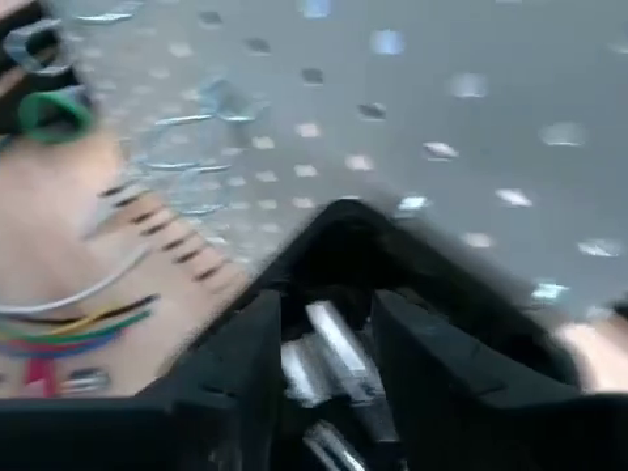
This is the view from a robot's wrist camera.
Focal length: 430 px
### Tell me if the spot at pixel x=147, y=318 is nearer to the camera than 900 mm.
Yes.

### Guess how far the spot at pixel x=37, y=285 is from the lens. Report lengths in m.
Its depth is about 0.371 m.

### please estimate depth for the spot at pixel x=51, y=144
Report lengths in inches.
That's 17.5 in.

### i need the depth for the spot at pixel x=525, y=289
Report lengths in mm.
It's about 176 mm away.

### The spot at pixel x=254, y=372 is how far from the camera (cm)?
Approximately 6.6 cm.

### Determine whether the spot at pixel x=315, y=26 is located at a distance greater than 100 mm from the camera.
Yes.

